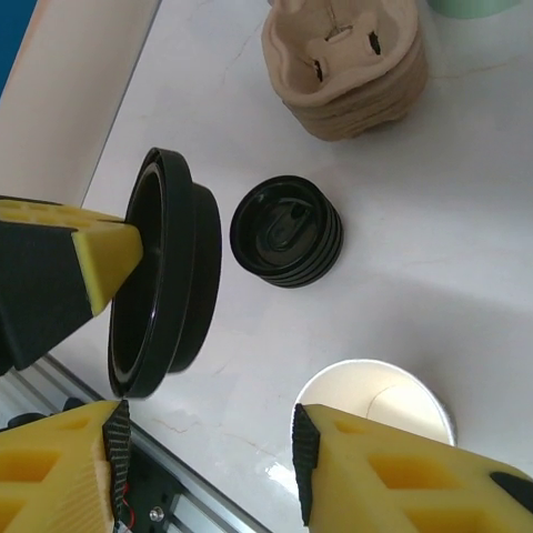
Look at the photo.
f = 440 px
<question>how far from the black lid at (285,230) are the gripper tips right now
I need it in cm. Format: JSON</question>
<answer>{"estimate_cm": 29.9}</answer>
